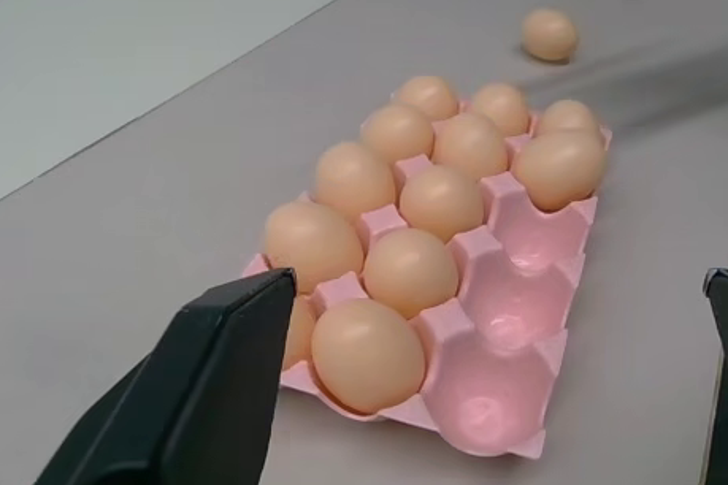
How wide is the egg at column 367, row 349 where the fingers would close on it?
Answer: about 38 millimeters
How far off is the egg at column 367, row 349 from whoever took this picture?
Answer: about 217 millimeters
